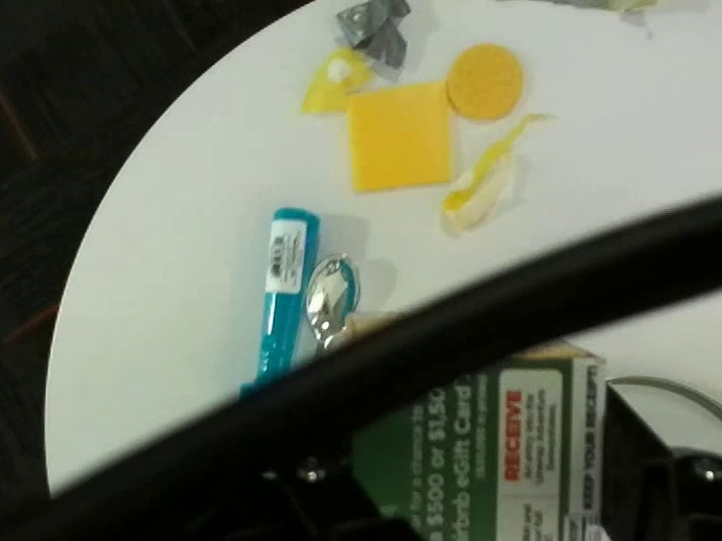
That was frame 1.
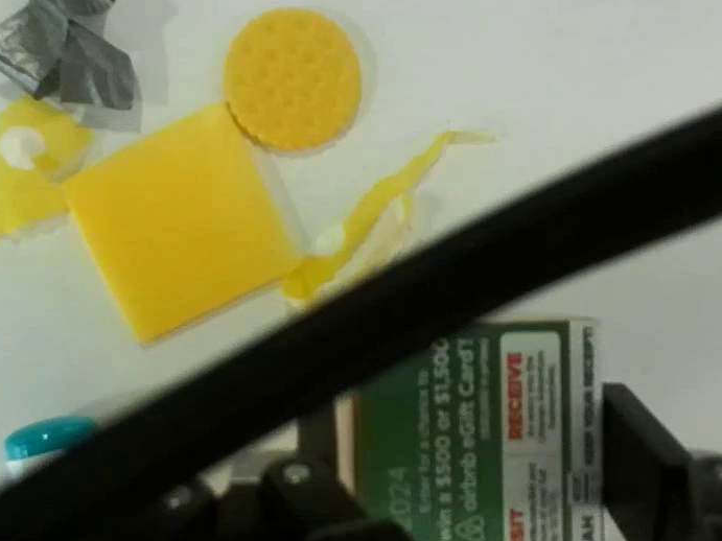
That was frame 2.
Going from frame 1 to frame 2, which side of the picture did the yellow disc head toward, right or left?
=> left
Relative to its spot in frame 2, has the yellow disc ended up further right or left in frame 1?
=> right
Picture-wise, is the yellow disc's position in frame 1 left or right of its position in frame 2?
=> right
